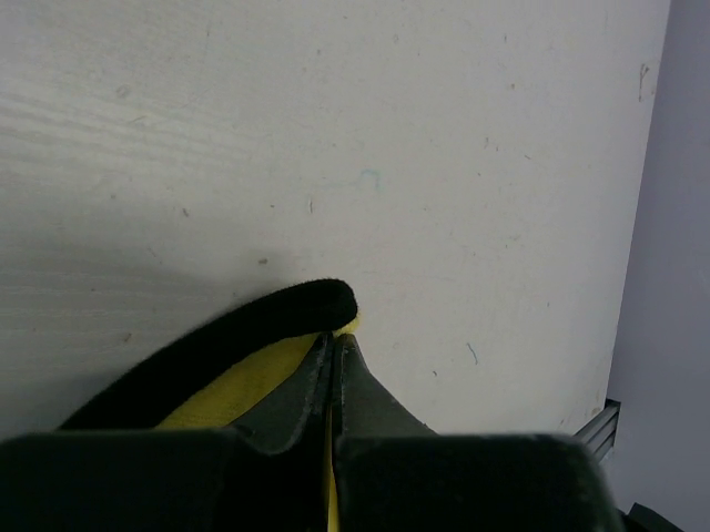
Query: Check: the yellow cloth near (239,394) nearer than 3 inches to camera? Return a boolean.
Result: False
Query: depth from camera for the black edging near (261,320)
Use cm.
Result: 14.7 centimeters
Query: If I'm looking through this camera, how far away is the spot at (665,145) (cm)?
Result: 62.3 centimeters
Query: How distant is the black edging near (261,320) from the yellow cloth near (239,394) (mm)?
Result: 27 millimeters
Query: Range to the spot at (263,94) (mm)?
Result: 145 millimeters
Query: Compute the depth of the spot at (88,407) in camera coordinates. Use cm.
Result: 11.7 centimeters
